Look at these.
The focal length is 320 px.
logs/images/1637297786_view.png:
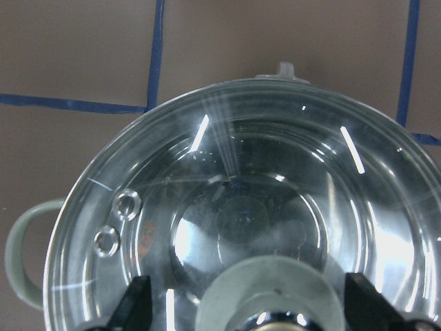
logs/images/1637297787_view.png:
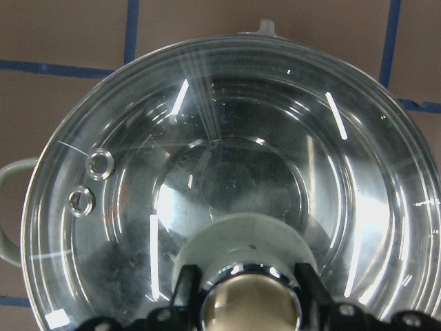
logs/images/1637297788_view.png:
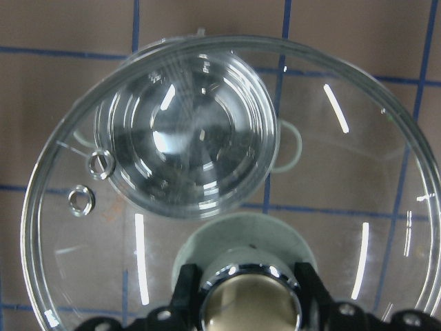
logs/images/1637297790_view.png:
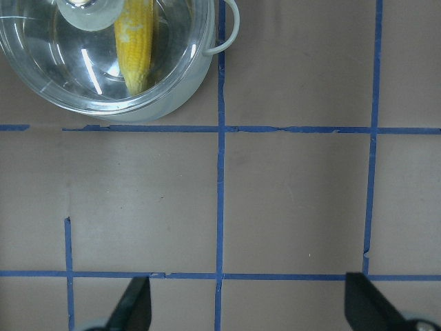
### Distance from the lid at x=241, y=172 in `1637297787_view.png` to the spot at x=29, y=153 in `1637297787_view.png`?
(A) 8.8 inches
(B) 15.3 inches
(A)

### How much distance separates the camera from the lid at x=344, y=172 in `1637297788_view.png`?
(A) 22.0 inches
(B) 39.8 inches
(A)

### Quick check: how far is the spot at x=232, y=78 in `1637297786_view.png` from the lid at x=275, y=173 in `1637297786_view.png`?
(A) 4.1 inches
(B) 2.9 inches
(A)

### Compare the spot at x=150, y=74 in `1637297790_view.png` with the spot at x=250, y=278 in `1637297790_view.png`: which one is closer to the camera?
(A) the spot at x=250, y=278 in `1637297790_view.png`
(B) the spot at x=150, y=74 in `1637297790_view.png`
(B)

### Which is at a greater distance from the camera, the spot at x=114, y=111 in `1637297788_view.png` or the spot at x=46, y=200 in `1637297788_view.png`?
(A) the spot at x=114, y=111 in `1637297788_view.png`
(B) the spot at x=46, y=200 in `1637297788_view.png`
(A)

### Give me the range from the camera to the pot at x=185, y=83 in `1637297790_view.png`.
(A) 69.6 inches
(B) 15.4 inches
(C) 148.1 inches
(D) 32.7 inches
(B)

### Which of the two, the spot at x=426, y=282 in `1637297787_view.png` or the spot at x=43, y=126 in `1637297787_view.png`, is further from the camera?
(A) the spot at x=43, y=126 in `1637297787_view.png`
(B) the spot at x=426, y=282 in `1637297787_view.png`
(A)

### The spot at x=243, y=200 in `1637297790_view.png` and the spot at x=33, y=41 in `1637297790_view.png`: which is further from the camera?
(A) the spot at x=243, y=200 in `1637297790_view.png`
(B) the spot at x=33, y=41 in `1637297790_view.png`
(A)

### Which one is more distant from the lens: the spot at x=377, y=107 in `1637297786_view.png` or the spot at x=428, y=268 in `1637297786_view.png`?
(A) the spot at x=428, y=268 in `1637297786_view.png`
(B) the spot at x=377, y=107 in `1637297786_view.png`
(B)

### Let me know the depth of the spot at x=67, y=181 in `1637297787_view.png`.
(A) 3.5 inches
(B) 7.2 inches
(B)

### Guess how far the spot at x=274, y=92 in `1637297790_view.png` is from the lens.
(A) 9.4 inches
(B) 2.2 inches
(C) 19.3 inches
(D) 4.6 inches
(C)

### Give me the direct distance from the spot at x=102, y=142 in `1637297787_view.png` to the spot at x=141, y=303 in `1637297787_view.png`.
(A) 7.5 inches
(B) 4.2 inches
(B)

